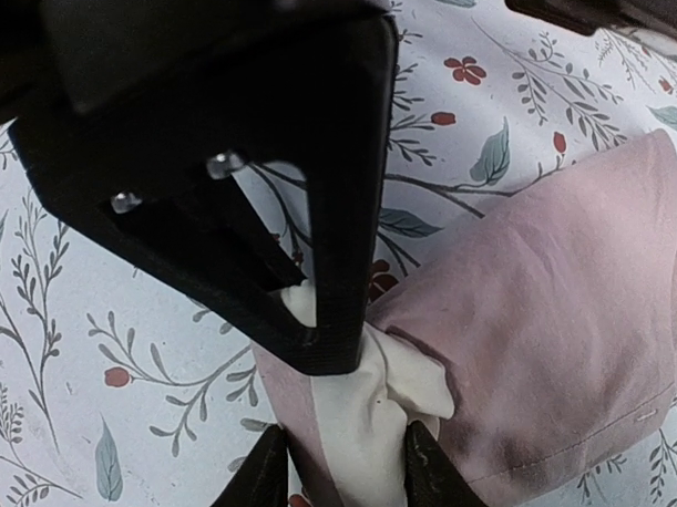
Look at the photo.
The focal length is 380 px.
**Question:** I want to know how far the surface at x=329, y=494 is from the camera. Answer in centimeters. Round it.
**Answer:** 8

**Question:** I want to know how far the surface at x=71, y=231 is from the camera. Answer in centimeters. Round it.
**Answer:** 12

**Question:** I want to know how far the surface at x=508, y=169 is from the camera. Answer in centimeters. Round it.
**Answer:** 12

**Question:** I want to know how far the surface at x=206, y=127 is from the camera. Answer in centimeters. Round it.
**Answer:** 4

